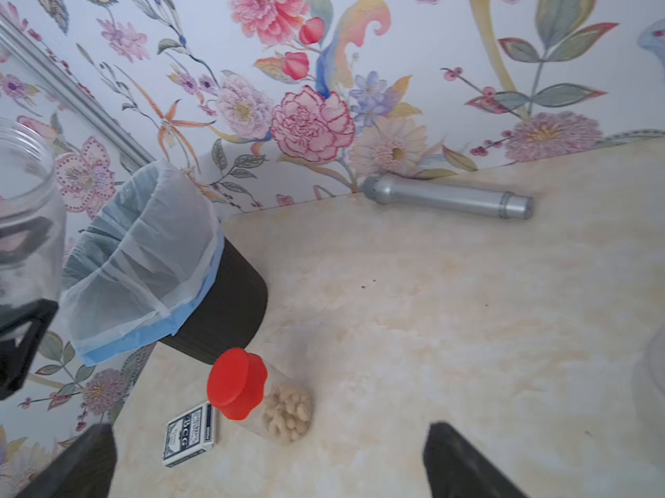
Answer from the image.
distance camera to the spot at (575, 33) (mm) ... 386
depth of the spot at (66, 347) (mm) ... 651
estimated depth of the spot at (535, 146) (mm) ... 489
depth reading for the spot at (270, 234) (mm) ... 742
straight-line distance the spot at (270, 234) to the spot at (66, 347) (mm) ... 485
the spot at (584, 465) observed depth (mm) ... 322
